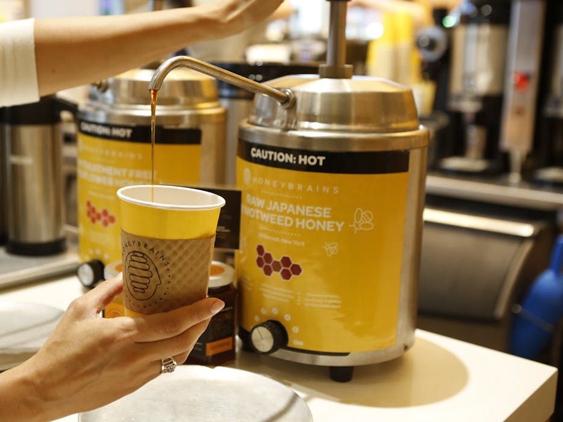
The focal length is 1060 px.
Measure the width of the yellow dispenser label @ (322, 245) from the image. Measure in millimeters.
The width across the yellow dispenser label @ (322, 245) works out to 211 mm.

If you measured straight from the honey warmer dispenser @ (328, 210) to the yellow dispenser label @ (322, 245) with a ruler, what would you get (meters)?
The real-world distance between the honey warmer dispenser @ (328, 210) and the yellow dispenser label @ (322, 245) is approximately 0.037 m.

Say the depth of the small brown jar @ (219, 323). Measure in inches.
Seen from the camera, the small brown jar @ (219, 323) lies at a depth of 44.9 in.

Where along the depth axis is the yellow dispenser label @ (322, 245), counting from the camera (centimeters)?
The z-distance from the camera to the yellow dispenser label @ (322, 245) is 109.6 cm.

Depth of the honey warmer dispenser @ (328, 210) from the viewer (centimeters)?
The honey warmer dispenser @ (328, 210) appears at a camera distance of 108.9 cm.

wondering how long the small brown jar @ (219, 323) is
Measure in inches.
At its longest, the small brown jar @ (219, 323) measures roughly 4.3 in.

